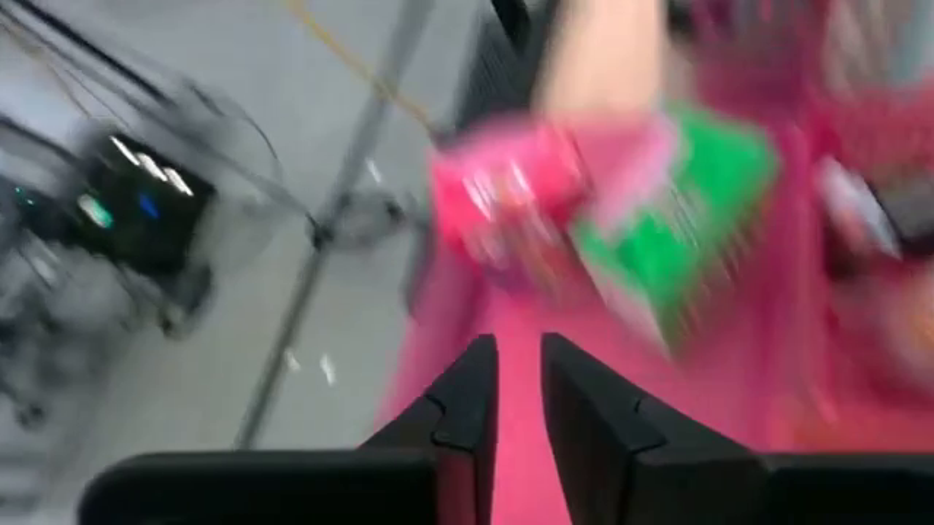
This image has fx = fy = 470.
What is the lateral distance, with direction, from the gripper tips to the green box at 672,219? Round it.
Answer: 3 in to the right
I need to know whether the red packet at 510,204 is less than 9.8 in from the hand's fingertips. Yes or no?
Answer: yes
